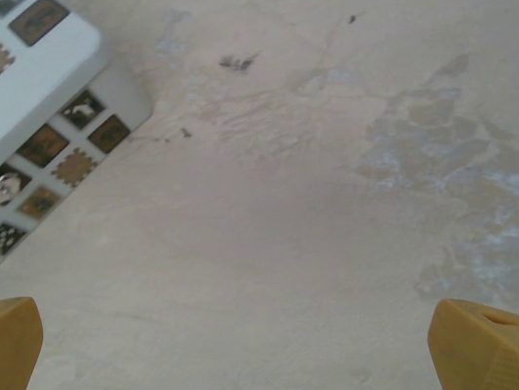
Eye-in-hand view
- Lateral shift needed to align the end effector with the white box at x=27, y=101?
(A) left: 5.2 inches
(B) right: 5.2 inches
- (A)
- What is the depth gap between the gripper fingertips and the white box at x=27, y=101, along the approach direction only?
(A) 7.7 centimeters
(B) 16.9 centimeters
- (B)
